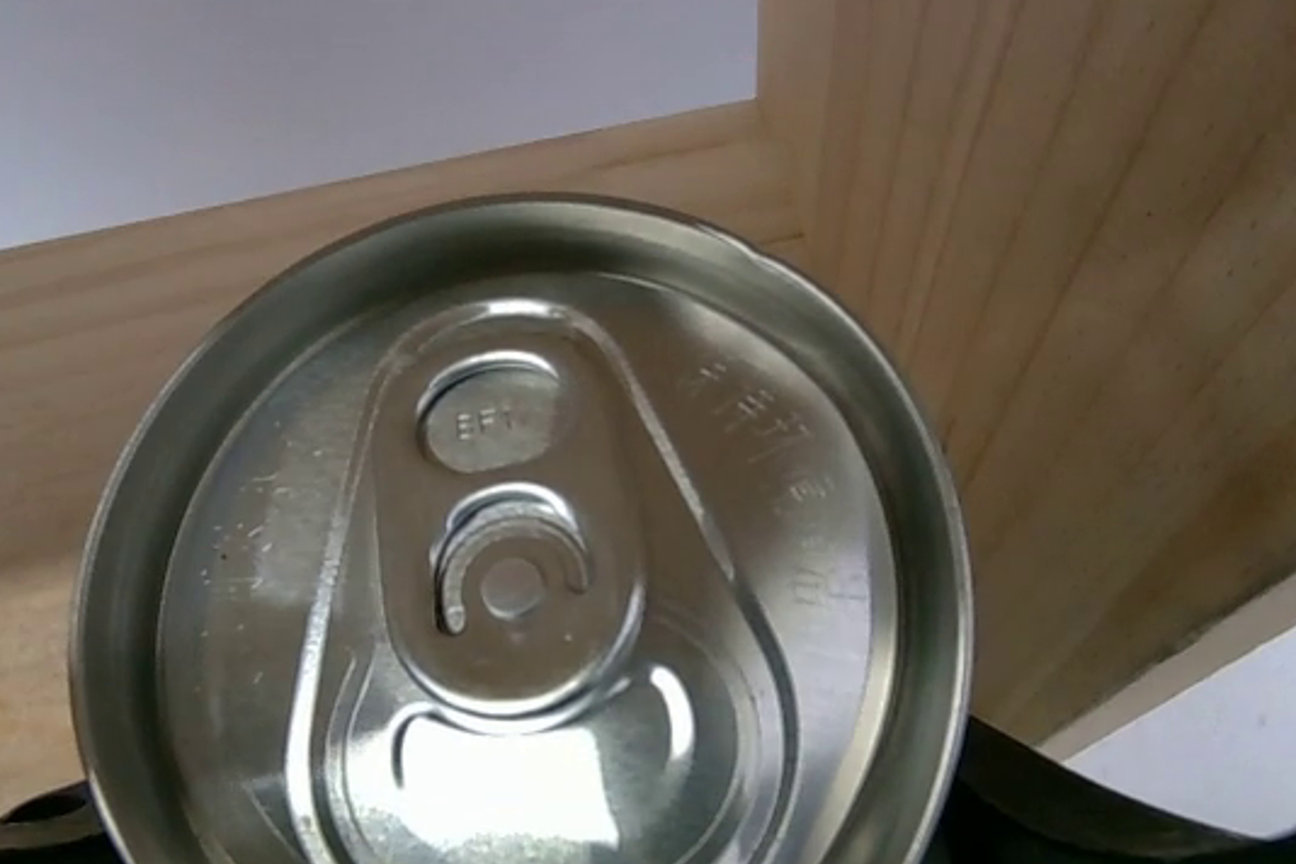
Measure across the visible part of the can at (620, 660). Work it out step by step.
True size ≈ 7.8 cm
Opposite edges: (77, 593), (963, 703)
Size in pixels = √((963 − 77)² + (703 − 593)²) = 893 px
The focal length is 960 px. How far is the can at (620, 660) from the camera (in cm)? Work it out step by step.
Depth = focal length × true size / size in pixels = 960 × 7.8 / 893 = 8.4 cm
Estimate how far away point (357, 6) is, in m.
0.371
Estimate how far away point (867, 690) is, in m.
0.084
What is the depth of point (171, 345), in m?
0.247
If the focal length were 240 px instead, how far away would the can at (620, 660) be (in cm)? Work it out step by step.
Depth = focal length × true size / size in pixels = 240 × 7.8 / 893 = 2.1 cm
